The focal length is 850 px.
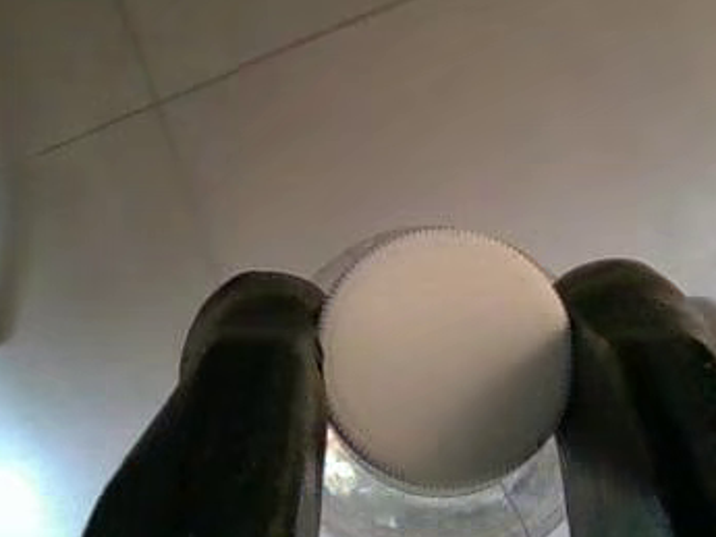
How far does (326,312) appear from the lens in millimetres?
91

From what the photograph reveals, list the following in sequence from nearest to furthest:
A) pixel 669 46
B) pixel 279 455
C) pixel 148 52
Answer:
pixel 279 455 < pixel 669 46 < pixel 148 52

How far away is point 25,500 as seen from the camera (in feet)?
2.556

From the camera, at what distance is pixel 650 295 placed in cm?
8.8

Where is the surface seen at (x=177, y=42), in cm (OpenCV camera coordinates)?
(-15.2, -19.1, 71.8)

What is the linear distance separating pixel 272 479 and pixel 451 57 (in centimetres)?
62.9

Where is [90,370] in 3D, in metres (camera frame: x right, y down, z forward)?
(-0.238, 0.091, 0.762)

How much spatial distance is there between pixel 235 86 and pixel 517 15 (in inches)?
9.30

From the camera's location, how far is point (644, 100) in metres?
0.632

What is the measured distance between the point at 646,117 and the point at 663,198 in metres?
0.062

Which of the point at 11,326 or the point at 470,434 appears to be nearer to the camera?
the point at 470,434

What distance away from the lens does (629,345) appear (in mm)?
78

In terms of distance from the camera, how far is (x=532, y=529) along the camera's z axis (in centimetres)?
10.9

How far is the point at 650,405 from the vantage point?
7.0 centimetres

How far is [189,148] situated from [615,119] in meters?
0.348

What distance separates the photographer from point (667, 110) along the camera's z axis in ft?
2.064

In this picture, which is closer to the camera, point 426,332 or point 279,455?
point 279,455
